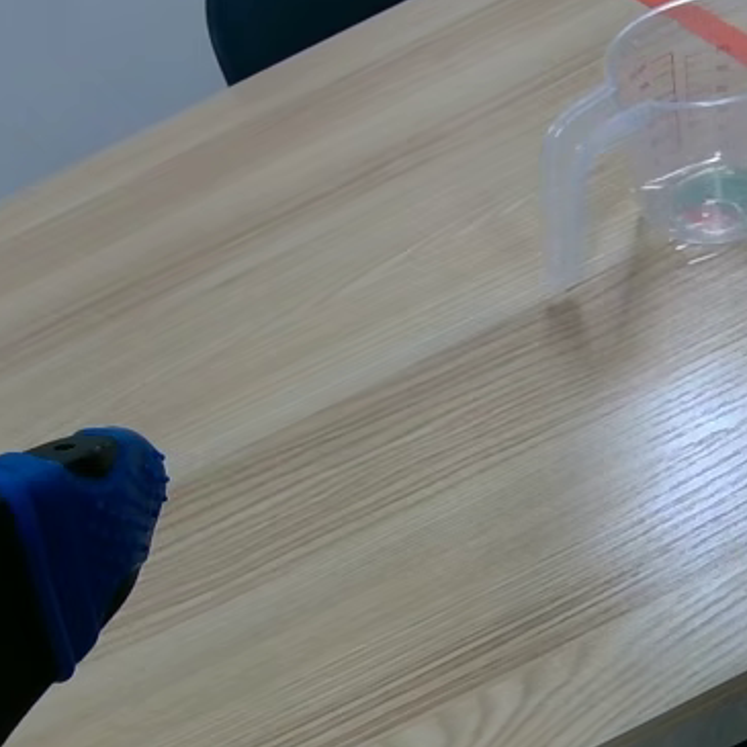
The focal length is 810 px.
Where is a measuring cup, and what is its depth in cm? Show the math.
Position in the image: (731, 37)
Edge pixels: (650, 12), (716, 242)
Apparent span = √((716 - 650)² + (242 - 12)²) = 239 px
True span ≈ 11.1 cm
Distance = focal length · true span / apparent span = 810 · 11.1 / 239 = 37.6 cm
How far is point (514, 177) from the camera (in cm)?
46.9
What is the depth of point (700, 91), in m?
0.392
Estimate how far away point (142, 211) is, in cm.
57.3
